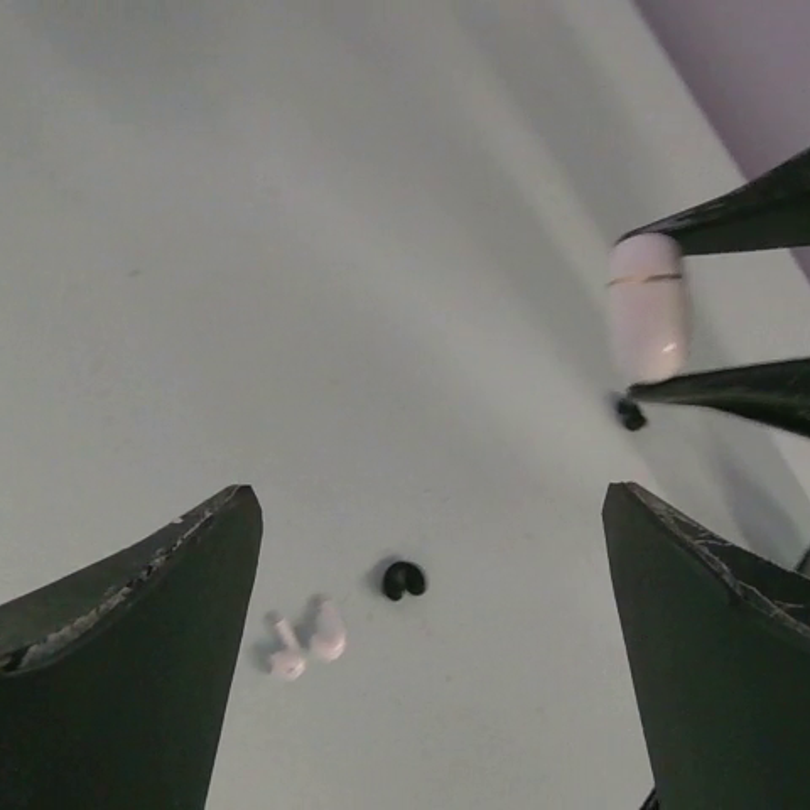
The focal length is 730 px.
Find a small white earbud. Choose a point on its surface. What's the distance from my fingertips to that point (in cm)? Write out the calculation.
Where the fingertips would meet: at (429, 499), depth ≈ 14.9 cm
Small white earbud: at (329, 633), depth ≈ 40.1 cm
Ahead = object depth − fingertip depth = 40.1 − 14.9 = 25.2 cm
Right of the fingertips ≈ -5.8 cm
Down from the fingertips ≈ 10.7 cm
Total distance = √(ahead² + right² + down²) = √(25.2² + (-5.8)² + 10.7²) = 28.0 cm
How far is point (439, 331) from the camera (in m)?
0.495
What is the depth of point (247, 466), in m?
0.406
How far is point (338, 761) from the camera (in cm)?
38.8
